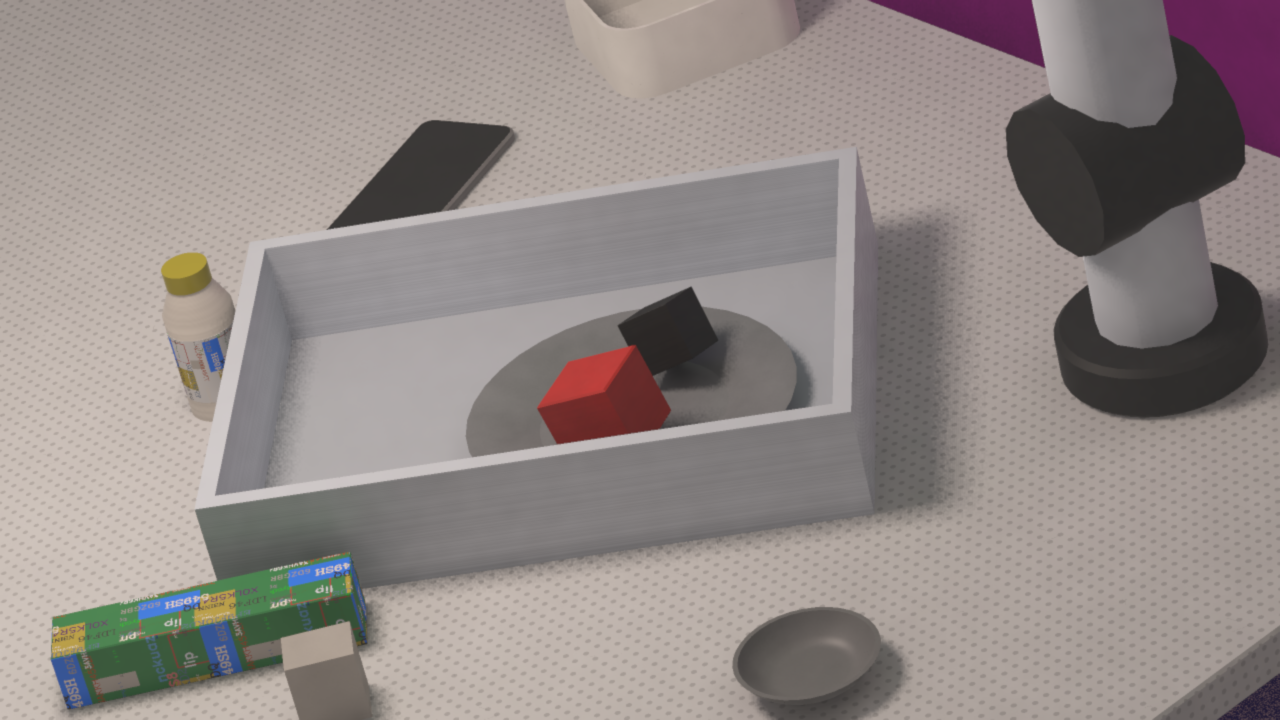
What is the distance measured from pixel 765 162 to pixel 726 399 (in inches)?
7.05

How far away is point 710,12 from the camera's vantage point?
345.6 centimetres

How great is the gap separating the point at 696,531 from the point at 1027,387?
229 mm

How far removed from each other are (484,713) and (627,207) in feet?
1.452

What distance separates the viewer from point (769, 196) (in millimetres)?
3222

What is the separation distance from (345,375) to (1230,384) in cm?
59.0

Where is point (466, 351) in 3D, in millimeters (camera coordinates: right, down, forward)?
(-112, -5, 3244)

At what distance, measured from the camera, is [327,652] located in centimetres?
292.1

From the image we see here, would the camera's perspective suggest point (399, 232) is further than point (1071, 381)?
Yes

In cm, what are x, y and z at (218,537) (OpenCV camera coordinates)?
(-25.3, 10.7, 303.4)

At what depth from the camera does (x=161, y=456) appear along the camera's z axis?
3.222 metres

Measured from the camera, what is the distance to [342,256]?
326.3 centimetres

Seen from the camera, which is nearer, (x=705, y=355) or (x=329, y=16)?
(x=705, y=355)

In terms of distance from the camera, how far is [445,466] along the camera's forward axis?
300.5cm

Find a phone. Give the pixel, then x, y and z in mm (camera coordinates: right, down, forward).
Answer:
[429, 172], at (-143, -128, 3434)

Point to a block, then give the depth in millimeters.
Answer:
(326, 674), 2919 millimeters

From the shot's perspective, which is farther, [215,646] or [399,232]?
[399,232]

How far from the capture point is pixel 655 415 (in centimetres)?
308.2

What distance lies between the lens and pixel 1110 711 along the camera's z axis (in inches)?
110.12
